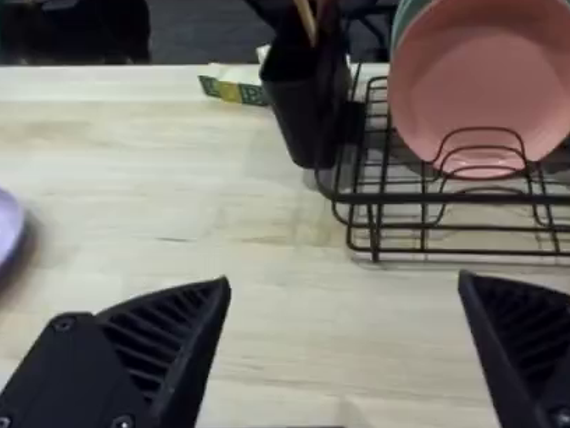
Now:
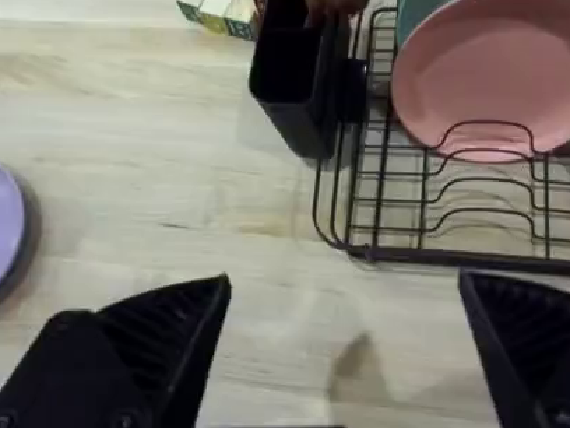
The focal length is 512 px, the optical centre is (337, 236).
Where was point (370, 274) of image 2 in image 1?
[373, 273]
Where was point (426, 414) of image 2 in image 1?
[444, 405]
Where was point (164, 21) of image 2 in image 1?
[184, 98]
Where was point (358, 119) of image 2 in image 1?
[358, 143]
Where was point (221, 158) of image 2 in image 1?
[226, 186]
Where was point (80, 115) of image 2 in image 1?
[96, 160]
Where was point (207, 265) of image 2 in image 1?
[204, 271]
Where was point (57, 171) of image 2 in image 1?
[64, 202]
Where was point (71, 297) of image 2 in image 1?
[60, 304]
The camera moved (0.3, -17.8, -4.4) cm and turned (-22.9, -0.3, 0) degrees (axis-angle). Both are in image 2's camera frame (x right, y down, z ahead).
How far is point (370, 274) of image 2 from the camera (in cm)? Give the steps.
Match in image 1: (373, 273)
Lens distortion: small
Without the rotation = (373, 273) rotated by (22.9, 0.3, 0) degrees = (378, 62)
Disparity in y = 62 - 274 = -212 px
Pixels from centre = 62 - 236 = -174 px
Depth = (focal length · move down - pixels from centre · move ahead) / disparity = (512 · (-17.8) - (-174) · (-4.4)) / (-212) = (-9113.6 - 765.6) / (-212) = -9879.2 / (-212) = 46.6 cm
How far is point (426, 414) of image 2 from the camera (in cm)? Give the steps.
Match in image 1: (444, 405)
Lens distortion: small
Without the rotation = (444, 405) rotated by (22.9, 0.3, 0) degrees = (442, 195)
Disparity in y = 195 - 414 = -219 px
Pixels from centre = 195 - 236 = -41 px
Depth = (focal length · move down - pixels from centre · move ahead) / disparity = (512 · (-17.8) - (-41) · (-4.4)) / (-219) = (-9113.6 - 180.4) / (-219) = -9294 / (-219) = 42.4 cm
